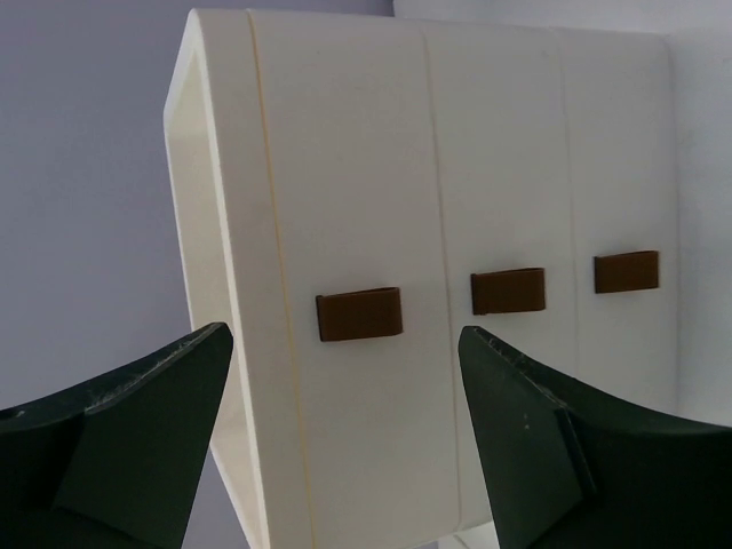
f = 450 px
Operator: So how much further back is pixel x=41, y=387 than pixel x=437, y=225, then?
Robot: 288mm
Operator: Say the depth of pixel x=80, y=288.
Robot: 495mm
Operator: Find the distance between pixel x=80, y=288 and pixel x=335, y=55.
Robot: 453mm
Operator: Looking at this photo, what's the depth of pixel x=297, y=302?
Robot: 182mm
Operator: Quick one: depth of pixel x=692, y=400?
Robot: 261mm
